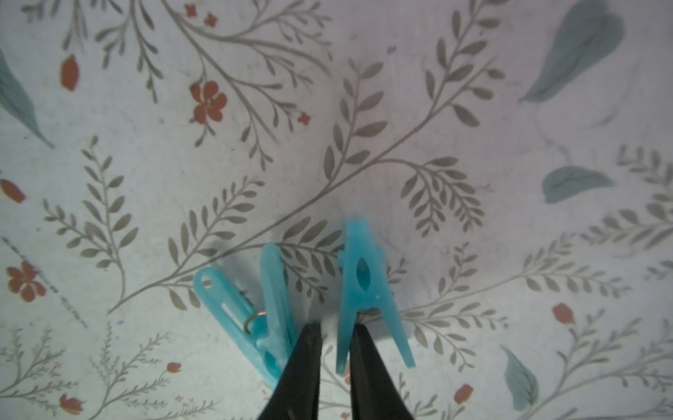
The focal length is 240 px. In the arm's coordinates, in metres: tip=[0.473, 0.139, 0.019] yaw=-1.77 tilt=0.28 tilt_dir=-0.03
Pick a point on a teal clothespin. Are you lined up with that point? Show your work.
Teal clothespin: at (360, 286)
Where the gripper would land: (335, 339)
Error right in the picture ~ 0.010 m
Error up in the picture ~ 0.023 m
Picture right, in the arm's axes = (cos(yaw), sin(yaw)) = (cos(-1.77), sin(-1.77)) = (-0.198, -0.980)
Picture up, in the arm's axes = (-sin(yaw), cos(yaw)) = (0.980, -0.198)
Move = error right * picture right + error up * picture up = 0.010 * (-0.198, -0.980) + 0.023 * (0.980, -0.198) = (0.021, -0.014) m
New position = tip + move = (0.473, 0.139) + (0.021, -0.014) = (0.494, 0.125) m
Length of the move = sqrt(0.021**2 + (-0.014)**2) = 0.025 m
Lined up (within 0.02 m)? 0.025 >= 0.02, so no
